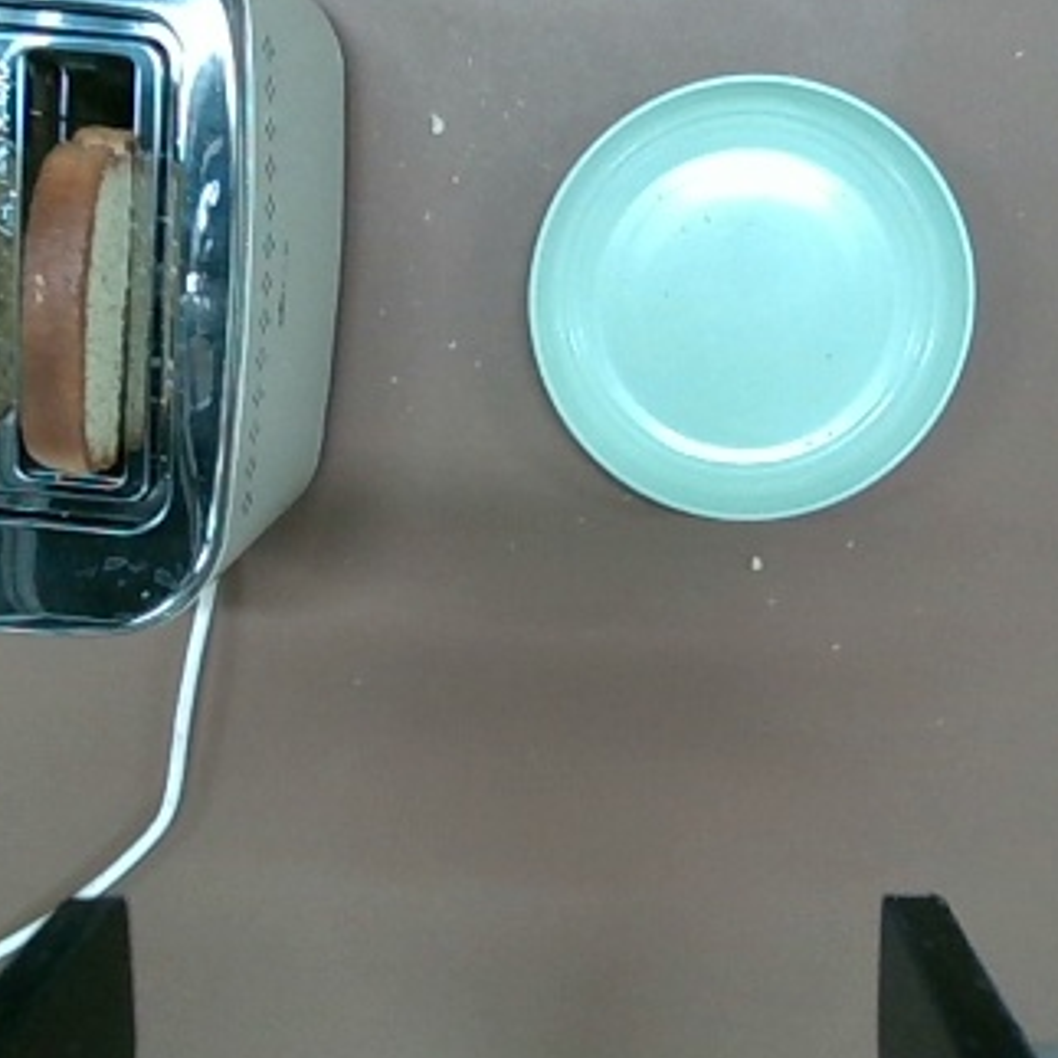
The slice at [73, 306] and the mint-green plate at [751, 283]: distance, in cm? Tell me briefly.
From the slice at [73, 306] to the mint-green plate at [751, 283] it is 31.0 centimetres.
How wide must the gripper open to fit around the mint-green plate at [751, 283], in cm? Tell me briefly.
The width across the mint-green plate at [751, 283] works out to 19.8 centimetres.
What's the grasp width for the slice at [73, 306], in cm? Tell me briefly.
A gripper closing on the slice at [73, 306] needs an opening of about 3.0 centimetres.
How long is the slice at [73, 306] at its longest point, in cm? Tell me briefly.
Tip to tip, the slice at [73, 306] measures about 10.0 centimetres.
